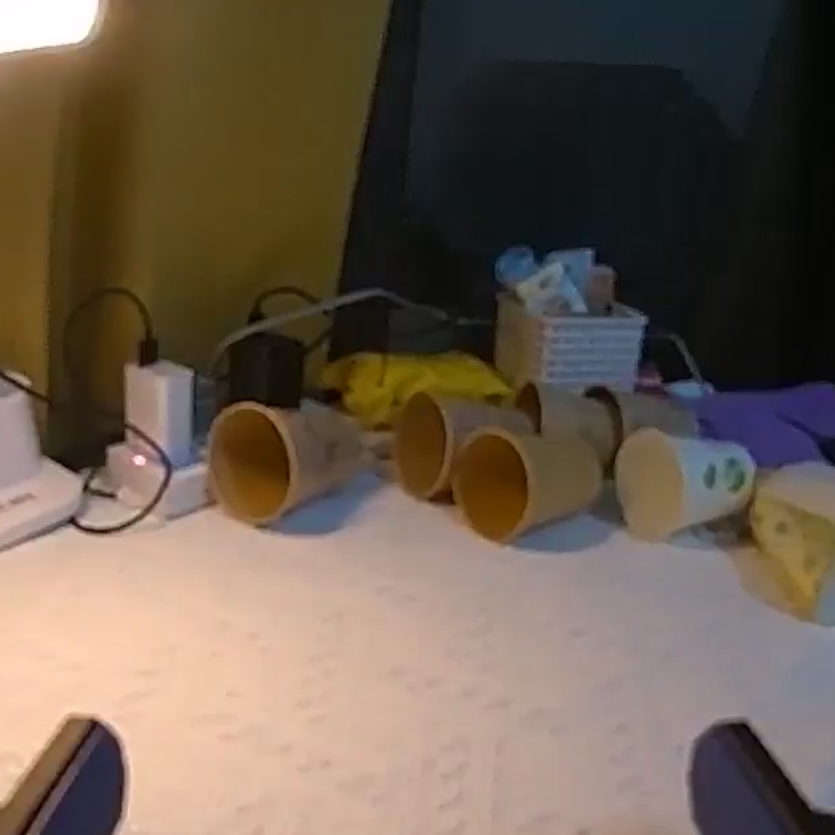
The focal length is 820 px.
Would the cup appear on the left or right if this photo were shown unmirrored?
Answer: right
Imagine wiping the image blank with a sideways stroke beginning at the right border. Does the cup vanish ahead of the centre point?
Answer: yes
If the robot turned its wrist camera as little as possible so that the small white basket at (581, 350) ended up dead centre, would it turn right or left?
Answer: right
